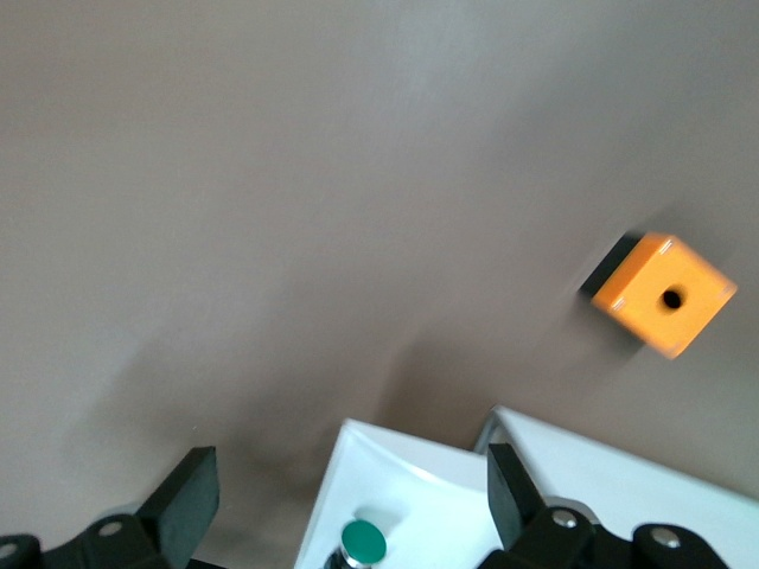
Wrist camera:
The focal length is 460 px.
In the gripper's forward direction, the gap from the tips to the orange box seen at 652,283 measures 21 centimeters.
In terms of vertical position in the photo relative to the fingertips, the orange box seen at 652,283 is further up.
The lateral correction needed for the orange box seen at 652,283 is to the right.
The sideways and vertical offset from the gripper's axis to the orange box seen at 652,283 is 23 centimeters to the right and 4 centimeters up.
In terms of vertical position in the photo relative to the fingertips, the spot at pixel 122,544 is further down.
